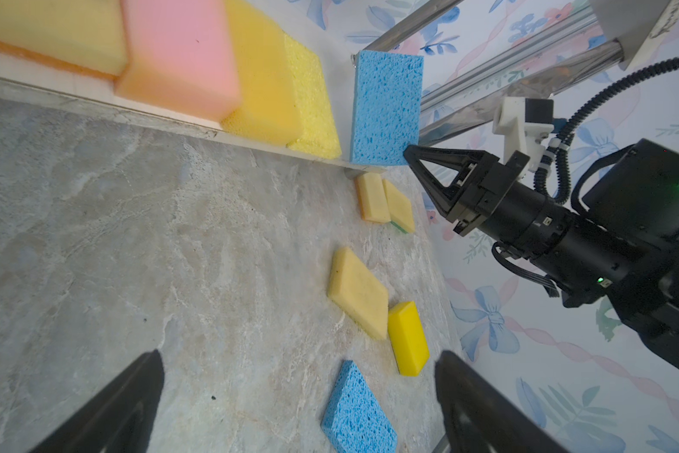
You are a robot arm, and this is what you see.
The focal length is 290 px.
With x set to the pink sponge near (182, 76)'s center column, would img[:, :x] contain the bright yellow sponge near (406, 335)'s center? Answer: No
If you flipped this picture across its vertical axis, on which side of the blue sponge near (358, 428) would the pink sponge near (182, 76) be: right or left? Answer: Right
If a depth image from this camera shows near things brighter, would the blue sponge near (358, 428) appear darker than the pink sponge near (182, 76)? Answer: Yes
